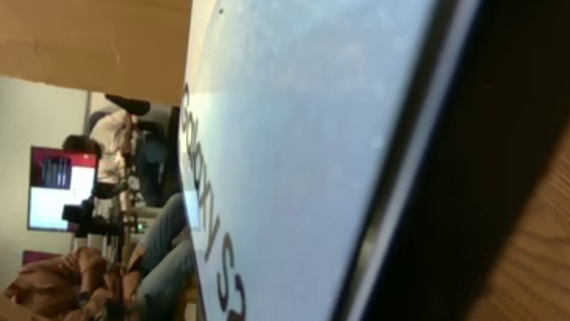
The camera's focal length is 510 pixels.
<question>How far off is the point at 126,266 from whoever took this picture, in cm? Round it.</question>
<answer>208 cm.</answer>
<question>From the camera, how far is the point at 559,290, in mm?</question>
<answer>310 mm.</answer>
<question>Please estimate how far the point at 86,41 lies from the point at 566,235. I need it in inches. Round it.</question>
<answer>29 in.</answer>
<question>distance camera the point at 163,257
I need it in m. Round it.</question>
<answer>2.03 m.</answer>
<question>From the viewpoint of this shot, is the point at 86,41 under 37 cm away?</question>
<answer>No.</answer>
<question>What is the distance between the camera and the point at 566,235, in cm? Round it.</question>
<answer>31 cm.</answer>
